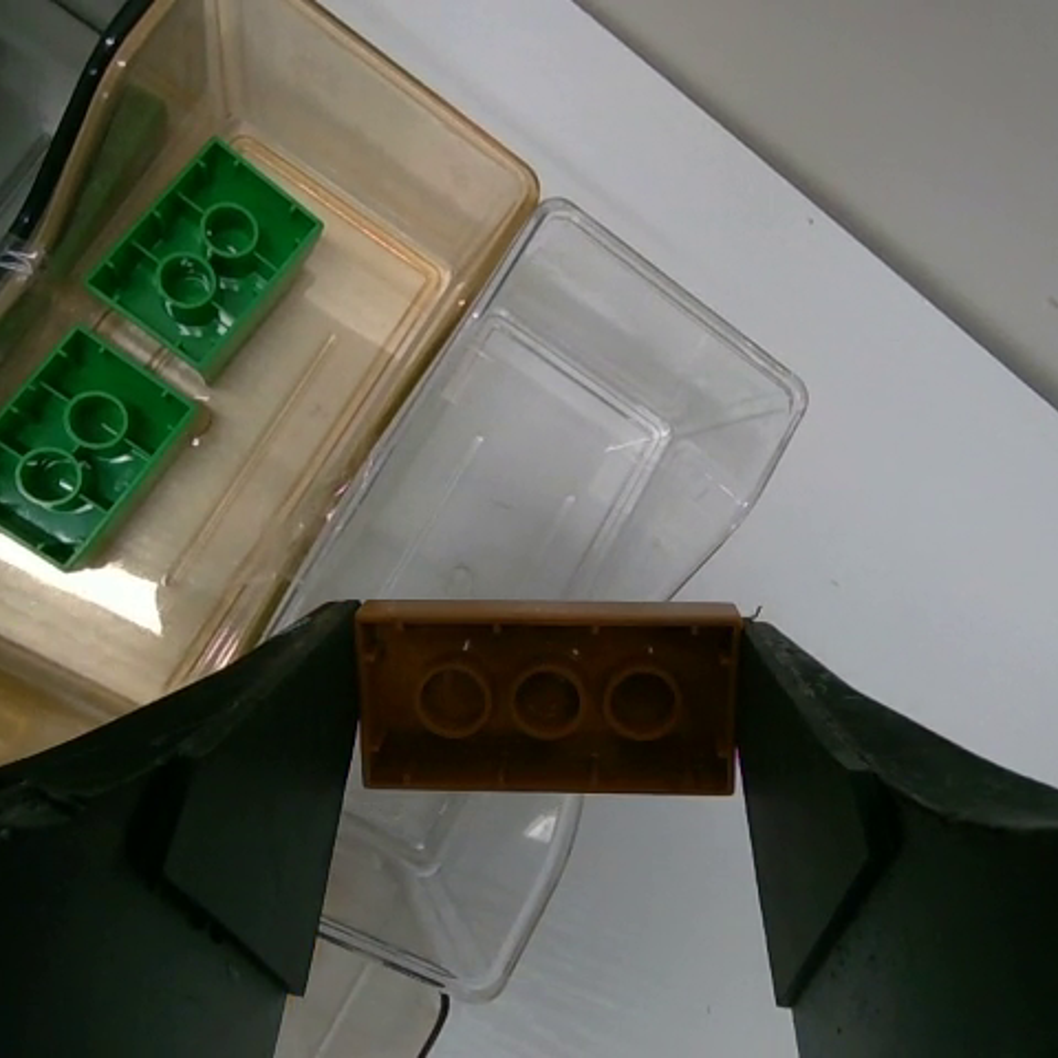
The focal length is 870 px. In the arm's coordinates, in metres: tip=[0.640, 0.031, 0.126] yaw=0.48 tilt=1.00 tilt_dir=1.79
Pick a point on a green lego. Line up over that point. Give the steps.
Green lego: pixel (212, 254)
Spot straight below the gripper: (546, 633)
Gap right in the picture: about -0.059 m
Gap up in the picture: about 0.086 m
Picture right, in the arm's axes = (cos(yaw), sin(yaw)) = (cos(0.48), sin(0.48)) = (0.887, 0.462)
Picture up, in the arm's axes = (-sin(yaw), cos(yaw)) = (-0.462, 0.887)
Move = gap right * picture right + gap up * picture up = -0.059 * (0.887, 0.462) + 0.086 * (-0.462, 0.887) = (-0.092, 0.049) m
New position = tip + move = (0.640, 0.031) + (-0.092, 0.049) = (0.548, 0.080) m
Length of the move = sqrt((-0.092)^2 + 0.049^2) = 0.104 m
Lined up to begin with (within 0.02 m)? 0.104 >= 0.02, so no
